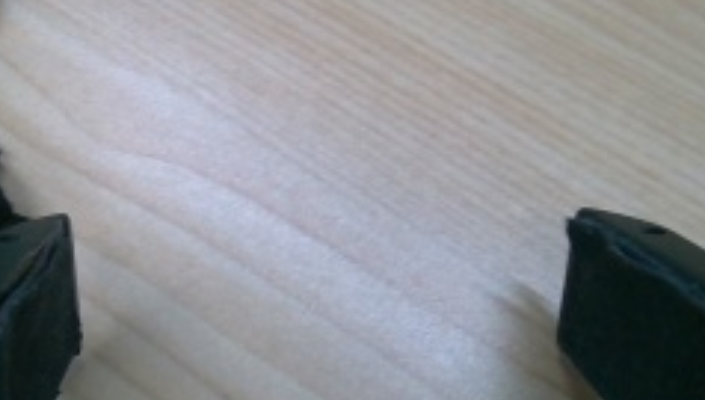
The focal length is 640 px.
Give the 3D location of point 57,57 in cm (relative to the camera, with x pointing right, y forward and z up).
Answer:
(-6.2, 12.8, 3.0)

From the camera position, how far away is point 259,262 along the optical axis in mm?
111

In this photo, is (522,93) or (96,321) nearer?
(96,321)

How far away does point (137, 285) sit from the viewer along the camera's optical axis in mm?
106

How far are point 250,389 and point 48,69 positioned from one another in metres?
0.079

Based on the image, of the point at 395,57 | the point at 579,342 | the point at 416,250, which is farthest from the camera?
the point at 395,57

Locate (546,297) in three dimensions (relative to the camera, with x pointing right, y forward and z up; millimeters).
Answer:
(32, 114, -17)

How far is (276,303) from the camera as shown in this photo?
108 mm

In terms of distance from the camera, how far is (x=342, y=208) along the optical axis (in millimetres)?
118

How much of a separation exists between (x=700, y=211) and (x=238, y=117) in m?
0.087

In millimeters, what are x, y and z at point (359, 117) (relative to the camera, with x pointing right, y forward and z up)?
(1, 129, 16)

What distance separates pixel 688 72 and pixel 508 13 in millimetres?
38

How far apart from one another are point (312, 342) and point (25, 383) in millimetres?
49

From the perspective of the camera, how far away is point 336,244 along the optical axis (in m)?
0.115

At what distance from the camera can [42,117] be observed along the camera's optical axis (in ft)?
0.397

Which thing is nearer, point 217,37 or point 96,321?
point 96,321

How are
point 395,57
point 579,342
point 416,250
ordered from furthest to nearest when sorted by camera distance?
point 395,57, point 416,250, point 579,342

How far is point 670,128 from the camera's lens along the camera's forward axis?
0.443 feet

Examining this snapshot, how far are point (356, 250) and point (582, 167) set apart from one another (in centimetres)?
4.7

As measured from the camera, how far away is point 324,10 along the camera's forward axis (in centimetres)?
14.2

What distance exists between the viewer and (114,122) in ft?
0.400

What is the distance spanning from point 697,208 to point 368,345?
6.7 centimetres

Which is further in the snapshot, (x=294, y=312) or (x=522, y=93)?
(x=522, y=93)
